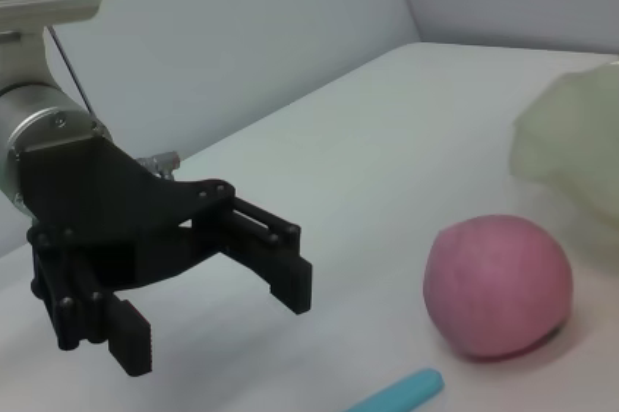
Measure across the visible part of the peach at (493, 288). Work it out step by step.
Physical span ~ 6.4 cm
Edge pixels: (423, 288), (572, 288)
Apparent span = 572 - 423 = 149 px
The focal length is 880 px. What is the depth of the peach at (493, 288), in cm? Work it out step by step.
Depth = focal length * physical span / apparent span = 880 * 6.4 / 149 = 37.8 cm
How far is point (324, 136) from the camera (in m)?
0.785
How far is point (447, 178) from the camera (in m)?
0.607
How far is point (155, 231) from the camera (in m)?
0.360
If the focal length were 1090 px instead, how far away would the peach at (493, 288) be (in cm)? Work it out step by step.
Depth = focal length * physical span / apparent span = 1090 * 6.4 / 149 = 46.8 cm
